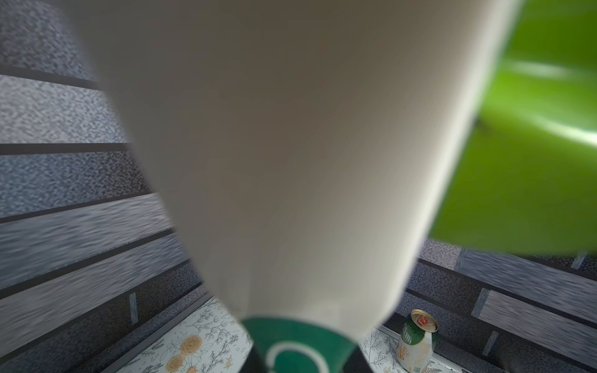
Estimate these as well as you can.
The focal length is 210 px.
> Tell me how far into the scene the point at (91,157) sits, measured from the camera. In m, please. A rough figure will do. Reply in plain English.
Along the camera's viewing axis, the point at (91,157) is 0.32 metres out.
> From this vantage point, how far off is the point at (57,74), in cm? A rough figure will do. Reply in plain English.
The point at (57,74) lies at roughly 27 centimetres from the camera.
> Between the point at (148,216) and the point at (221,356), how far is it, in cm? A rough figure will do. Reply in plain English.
The vector from the point at (221,356) to the point at (148,216) has a length of 31 centimetres.
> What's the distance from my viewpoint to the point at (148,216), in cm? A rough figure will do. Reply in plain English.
From the viewpoint of this photo, the point at (148,216) is 41 centimetres away.
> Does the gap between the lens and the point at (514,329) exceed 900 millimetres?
No
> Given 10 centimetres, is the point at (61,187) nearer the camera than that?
No
